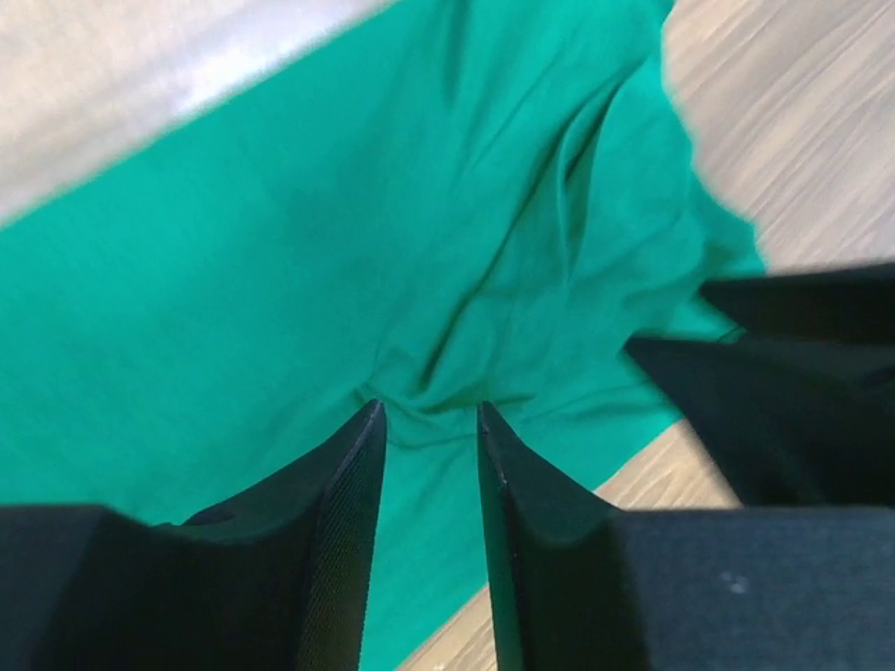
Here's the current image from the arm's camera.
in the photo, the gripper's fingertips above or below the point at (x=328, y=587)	above
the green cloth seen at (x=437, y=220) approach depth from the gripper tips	0.090 meters
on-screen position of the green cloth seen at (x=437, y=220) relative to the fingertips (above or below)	above
